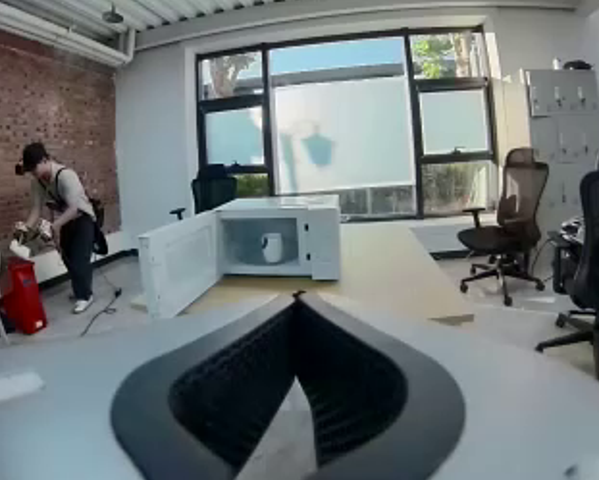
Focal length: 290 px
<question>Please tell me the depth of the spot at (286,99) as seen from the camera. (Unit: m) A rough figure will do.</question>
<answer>3.1</answer>
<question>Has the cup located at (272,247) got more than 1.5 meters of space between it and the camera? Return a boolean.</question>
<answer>false</answer>
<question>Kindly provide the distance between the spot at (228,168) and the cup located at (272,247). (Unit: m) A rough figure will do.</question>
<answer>2.6</answer>
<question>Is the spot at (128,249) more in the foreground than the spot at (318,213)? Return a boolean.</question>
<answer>false</answer>
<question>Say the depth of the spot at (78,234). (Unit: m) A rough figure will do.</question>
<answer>2.1</answer>
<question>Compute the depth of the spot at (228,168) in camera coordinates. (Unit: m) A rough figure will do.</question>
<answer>3.4</answer>
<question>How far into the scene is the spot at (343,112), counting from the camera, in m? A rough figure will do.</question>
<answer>3.0</answer>
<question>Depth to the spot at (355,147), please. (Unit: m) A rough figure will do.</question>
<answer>3.1</answer>
